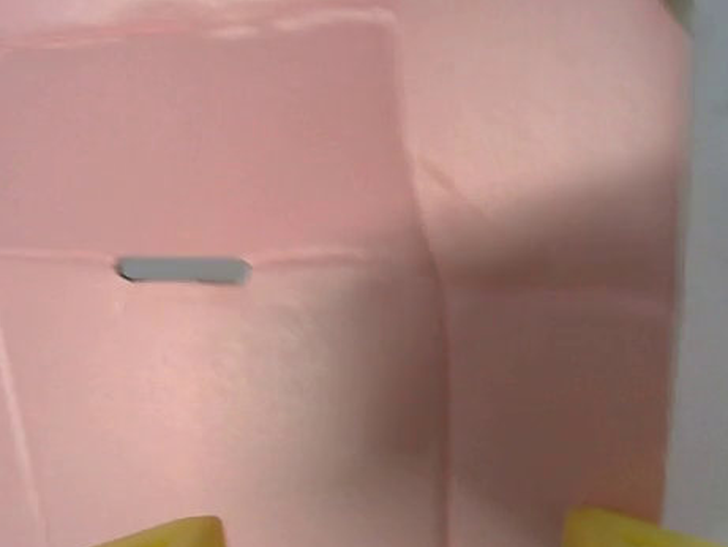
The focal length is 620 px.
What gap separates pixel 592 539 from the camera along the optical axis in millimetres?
79

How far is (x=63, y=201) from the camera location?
0.107 m

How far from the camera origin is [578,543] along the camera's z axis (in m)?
0.084

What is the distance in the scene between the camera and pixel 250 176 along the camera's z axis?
0.320ft
